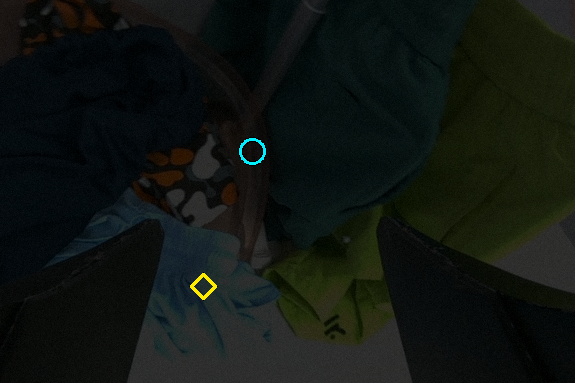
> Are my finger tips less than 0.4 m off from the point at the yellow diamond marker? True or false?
True
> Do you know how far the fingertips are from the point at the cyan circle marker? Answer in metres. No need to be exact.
The gap is 0.29 m.
